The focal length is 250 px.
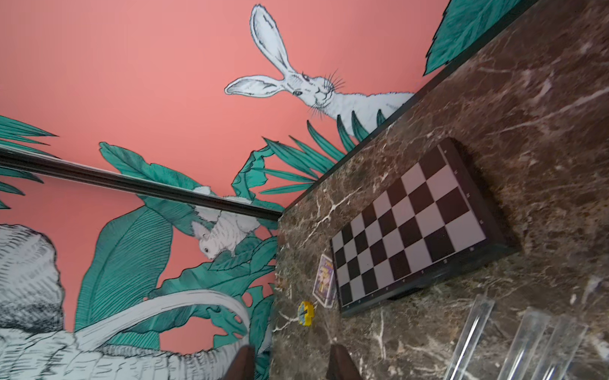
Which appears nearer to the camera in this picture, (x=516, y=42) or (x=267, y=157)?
(x=516, y=42)

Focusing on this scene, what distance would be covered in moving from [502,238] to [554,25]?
0.214m

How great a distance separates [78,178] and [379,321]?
86.2 centimetres

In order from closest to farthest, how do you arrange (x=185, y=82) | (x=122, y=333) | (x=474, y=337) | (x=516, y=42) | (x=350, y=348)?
1. (x=474, y=337)
2. (x=516, y=42)
3. (x=350, y=348)
4. (x=185, y=82)
5. (x=122, y=333)

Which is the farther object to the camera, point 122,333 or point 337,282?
point 122,333

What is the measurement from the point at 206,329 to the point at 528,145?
80.6 centimetres

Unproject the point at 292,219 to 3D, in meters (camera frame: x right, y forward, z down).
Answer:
(-0.041, 0.794, 0.090)

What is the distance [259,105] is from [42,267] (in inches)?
26.67

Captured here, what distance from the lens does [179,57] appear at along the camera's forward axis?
1.396ft

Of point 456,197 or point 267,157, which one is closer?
point 456,197

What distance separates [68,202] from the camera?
672mm

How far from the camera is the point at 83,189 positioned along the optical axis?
2.303ft

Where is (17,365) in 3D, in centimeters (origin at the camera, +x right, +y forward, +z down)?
(-65.1, 50.6, 36.9)

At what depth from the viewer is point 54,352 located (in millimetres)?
542

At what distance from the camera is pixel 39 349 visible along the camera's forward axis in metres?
0.533

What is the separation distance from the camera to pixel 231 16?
37.0 centimetres

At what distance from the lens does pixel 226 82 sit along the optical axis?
1.520ft

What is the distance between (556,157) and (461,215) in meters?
0.091

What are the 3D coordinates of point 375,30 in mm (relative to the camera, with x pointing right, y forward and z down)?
(100, 382, -213)

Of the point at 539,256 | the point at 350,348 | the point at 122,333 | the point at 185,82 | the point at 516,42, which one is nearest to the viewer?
the point at 539,256

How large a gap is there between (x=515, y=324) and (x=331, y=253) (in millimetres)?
297

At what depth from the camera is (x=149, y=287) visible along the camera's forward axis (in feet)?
2.245

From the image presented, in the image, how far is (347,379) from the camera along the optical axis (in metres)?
0.068
